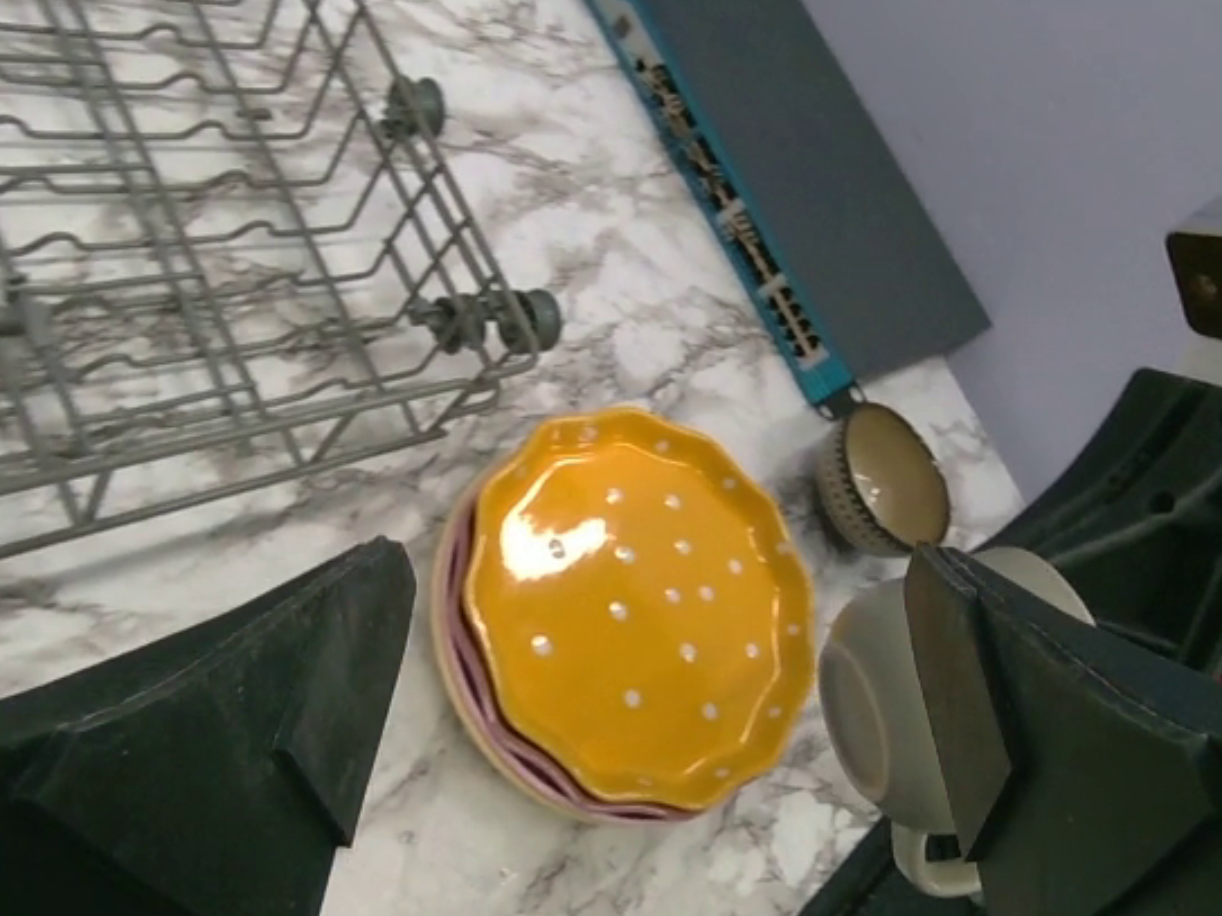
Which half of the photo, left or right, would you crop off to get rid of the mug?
right
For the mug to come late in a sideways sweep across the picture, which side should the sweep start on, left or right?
left
